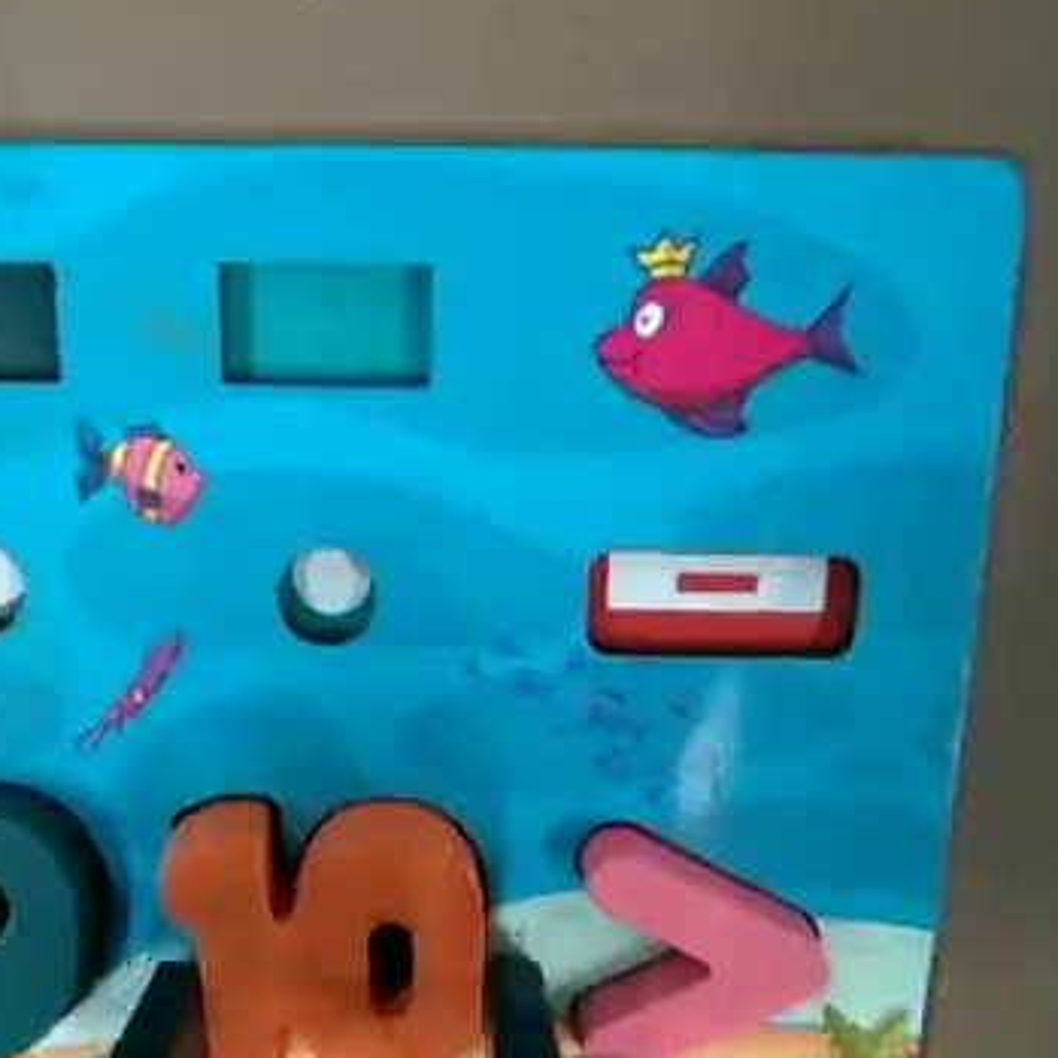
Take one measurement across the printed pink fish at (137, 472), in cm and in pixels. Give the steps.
Real size ~ 1.5 cm
Endpoints: (79, 468), (200, 478)
Size in the image = sqrt((200 - 79)**2 + (478 - 468)**2) = 121 px
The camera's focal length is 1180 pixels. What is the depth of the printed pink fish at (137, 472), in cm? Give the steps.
Distance = focal length * real size / size in the image = 1180 * 1.5 / 121 = 14.6 cm
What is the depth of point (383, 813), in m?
0.149
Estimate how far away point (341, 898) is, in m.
0.148
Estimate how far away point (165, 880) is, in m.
0.149
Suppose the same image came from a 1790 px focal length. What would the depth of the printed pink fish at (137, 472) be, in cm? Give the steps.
Distance = focal length * real size / size in the image = 1790 * 1.5 / 121 = 22.2 cm
